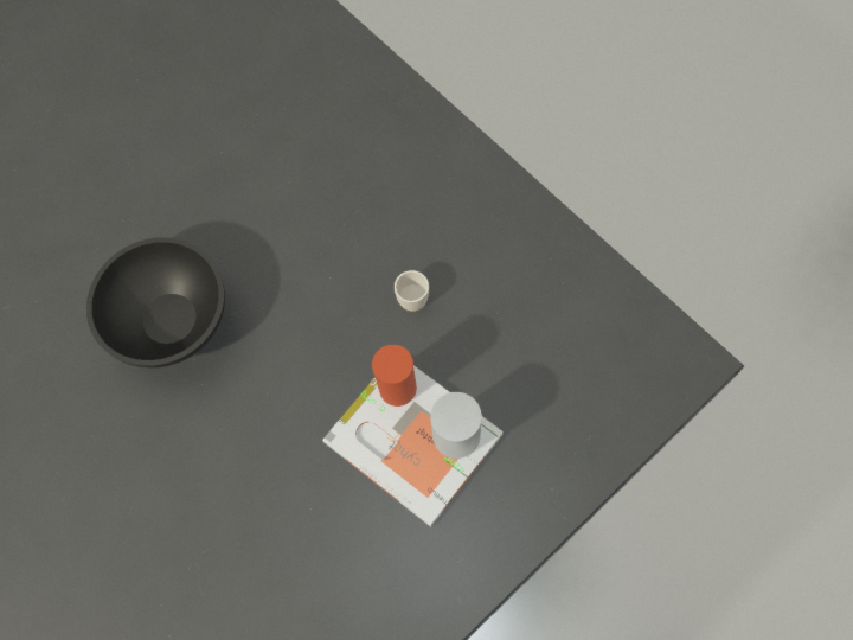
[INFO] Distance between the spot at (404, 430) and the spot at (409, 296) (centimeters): 13.2
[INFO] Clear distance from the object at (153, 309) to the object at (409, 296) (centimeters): 15.4
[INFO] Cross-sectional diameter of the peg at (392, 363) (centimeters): 3.4
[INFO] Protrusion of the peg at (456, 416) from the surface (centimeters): 6.2
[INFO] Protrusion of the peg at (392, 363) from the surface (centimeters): 6.8
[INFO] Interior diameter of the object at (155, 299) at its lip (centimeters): 11.5
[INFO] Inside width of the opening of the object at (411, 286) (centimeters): 2.9
